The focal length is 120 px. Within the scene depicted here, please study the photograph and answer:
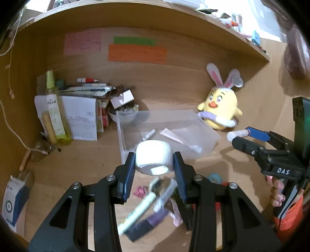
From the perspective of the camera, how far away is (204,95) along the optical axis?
0.51 meters

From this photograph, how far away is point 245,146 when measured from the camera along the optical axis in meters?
0.13

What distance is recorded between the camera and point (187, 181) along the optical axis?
0.249ft

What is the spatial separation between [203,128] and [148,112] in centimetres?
17.9

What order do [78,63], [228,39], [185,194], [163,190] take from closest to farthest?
[185,194]
[163,190]
[228,39]
[78,63]

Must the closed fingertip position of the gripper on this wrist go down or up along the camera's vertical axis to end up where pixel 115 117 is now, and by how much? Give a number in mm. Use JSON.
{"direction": "up", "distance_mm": 60}

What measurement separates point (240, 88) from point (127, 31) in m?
0.49

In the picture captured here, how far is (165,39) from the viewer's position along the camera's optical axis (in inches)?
13.47

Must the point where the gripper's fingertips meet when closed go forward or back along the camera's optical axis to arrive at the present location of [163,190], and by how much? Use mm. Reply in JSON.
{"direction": "forward", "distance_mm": 96}

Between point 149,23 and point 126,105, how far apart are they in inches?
11.27

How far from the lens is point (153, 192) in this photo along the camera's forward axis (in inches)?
8.04

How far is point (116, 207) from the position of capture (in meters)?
0.18

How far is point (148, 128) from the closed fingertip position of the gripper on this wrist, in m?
0.26

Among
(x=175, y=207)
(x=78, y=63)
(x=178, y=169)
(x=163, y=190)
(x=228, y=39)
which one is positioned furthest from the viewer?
(x=78, y=63)

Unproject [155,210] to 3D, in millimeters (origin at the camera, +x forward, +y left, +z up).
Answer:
(170, 0, -149)

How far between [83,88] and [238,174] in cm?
52.2

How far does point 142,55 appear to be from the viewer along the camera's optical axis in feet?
1.19

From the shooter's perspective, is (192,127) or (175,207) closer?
(175,207)

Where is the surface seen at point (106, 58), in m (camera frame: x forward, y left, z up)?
(0.337, 0.167, 0.231)

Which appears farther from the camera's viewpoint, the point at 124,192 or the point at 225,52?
the point at 225,52

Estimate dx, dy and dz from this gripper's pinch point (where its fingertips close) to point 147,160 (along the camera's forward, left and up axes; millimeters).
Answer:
(-28, 6, 4)

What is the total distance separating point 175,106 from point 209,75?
0.21 m

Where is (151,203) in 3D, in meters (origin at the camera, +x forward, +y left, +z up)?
(0.191, 0.006, -0.147)

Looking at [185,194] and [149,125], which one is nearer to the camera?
[185,194]

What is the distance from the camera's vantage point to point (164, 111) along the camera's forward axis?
37.3cm

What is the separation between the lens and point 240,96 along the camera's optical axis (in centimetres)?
40.2

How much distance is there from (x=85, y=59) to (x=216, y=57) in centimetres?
52.3
